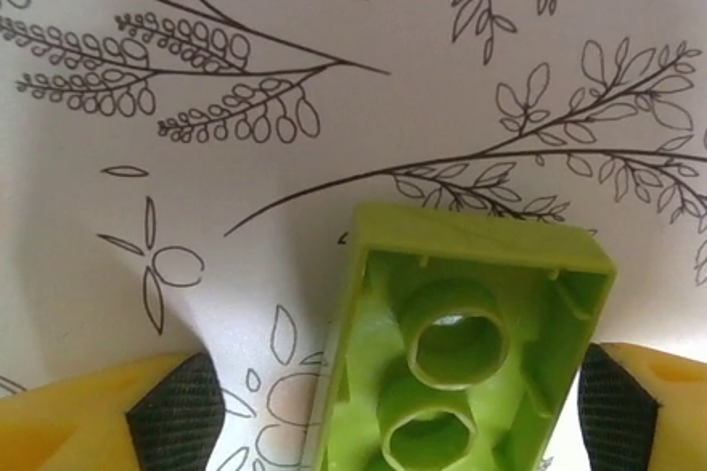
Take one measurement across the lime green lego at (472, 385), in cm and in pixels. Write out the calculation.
Real size ≈ 3.4 cm
Edges: (329, 355), (563, 404)
Size in the image = √((563 - 329)² + (404 - 355)²) = 239 px
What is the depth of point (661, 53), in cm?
8.0
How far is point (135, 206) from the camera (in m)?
0.080
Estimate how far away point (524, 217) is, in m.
0.087
